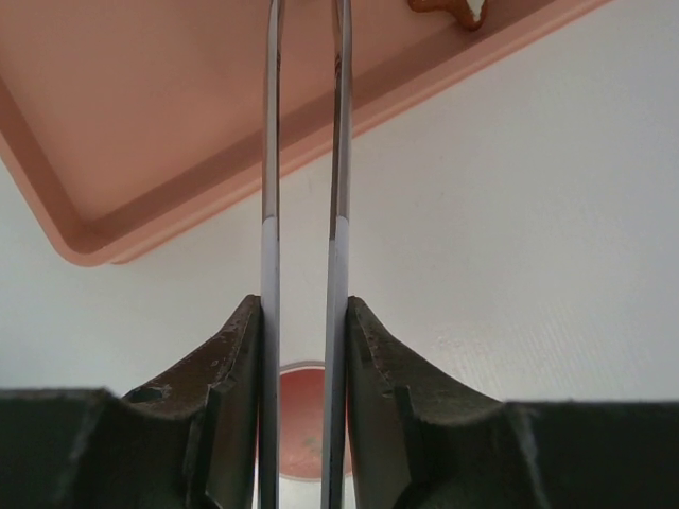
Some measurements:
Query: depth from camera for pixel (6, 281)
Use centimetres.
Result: 27 centimetres, roughly.
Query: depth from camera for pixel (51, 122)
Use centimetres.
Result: 23 centimetres, roughly.
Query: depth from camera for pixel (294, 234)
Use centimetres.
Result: 26 centimetres, roughly.
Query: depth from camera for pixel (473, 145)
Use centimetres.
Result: 26 centimetres, roughly.
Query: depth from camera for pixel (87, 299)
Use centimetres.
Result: 27 centimetres, roughly.
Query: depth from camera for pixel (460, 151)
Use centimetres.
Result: 26 centimetres, roughly.
